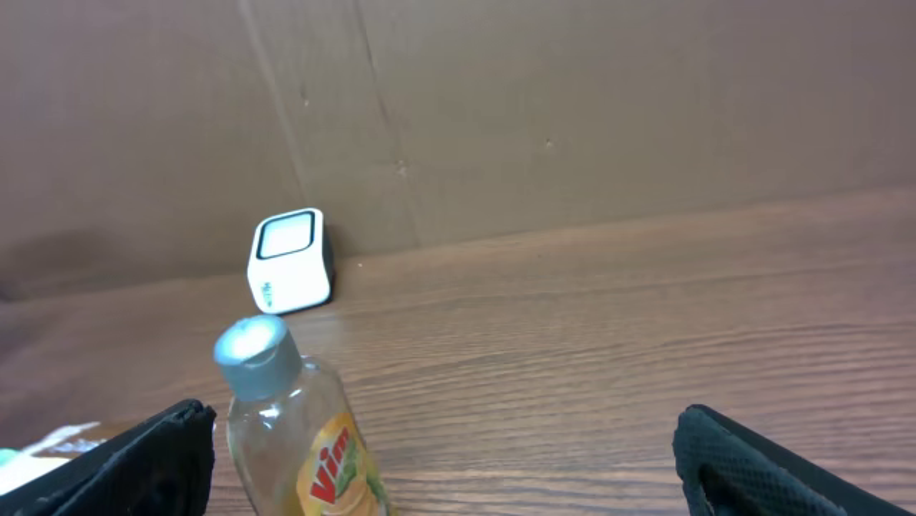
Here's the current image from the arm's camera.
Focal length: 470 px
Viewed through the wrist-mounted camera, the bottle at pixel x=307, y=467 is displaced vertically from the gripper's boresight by 0.098m down.
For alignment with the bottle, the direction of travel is left.
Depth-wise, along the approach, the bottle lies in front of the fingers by 0.073m.
